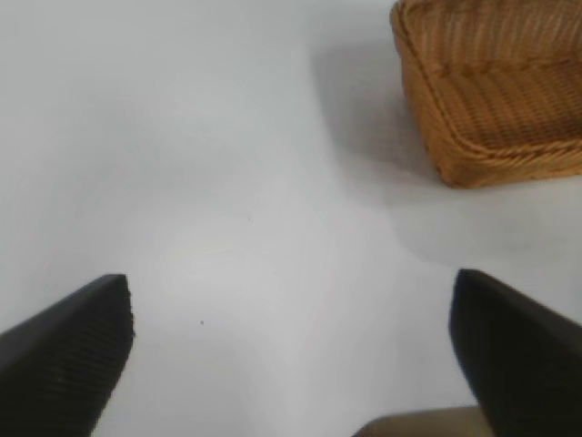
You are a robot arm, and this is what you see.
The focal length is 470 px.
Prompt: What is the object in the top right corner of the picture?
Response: It is a brown basket.

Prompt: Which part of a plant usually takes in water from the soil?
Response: The roots

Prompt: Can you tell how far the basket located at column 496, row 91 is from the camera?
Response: The z-distance from the camera to the basket located at column 496, row 91 is 47.3 centimeters.

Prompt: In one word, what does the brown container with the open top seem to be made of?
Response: Wicker

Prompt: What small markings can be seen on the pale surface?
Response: A few tiny dark specks

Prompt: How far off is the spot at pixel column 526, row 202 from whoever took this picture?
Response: The camera depth at the spot at pixel column 526, row 202 is 42.7 centimeters.

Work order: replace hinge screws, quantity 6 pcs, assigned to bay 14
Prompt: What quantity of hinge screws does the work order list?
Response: 6 pcs

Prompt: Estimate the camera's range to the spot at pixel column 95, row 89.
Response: The range from the camera to the spot at pixel column 95, row 89 is 47.6 centimeters.

